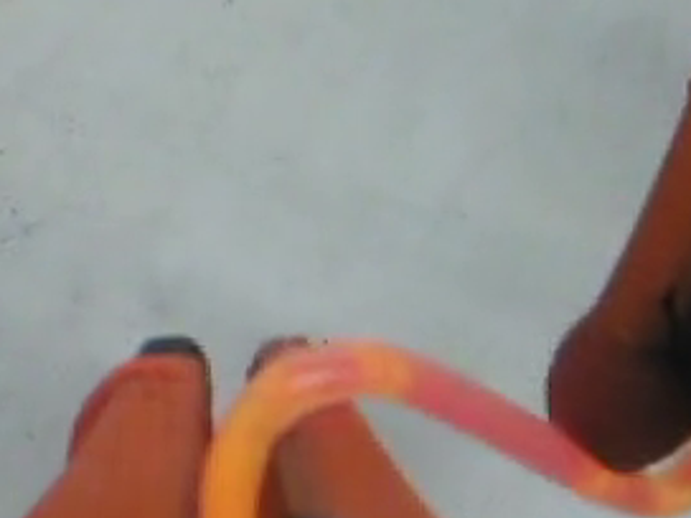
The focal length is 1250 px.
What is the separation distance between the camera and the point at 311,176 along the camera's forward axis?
304 millimetres

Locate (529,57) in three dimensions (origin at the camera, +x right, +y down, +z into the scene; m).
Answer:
(0.048, -0.052, 0.327)

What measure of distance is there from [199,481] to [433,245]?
216 millimetres

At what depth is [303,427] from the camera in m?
0.098

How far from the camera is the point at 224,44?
0.311 meters

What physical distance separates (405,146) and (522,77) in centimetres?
3.8

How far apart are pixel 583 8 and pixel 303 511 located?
26.9 cm

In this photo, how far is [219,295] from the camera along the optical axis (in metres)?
0.293

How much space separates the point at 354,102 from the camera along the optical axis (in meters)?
0.313

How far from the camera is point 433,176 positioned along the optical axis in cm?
31.0

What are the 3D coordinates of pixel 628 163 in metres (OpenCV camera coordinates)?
(0.071, -0.024, 0.322)

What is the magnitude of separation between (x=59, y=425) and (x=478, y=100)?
130 millimetres

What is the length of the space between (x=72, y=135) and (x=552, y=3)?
13.1 centimetres

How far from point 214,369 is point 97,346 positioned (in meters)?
0.193

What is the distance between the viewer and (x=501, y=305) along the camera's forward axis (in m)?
0.303

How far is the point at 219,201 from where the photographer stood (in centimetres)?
29.9

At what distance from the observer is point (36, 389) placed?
0.294 meters

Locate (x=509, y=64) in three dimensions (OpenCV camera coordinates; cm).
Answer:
(4.2, -5.0, 32.5)
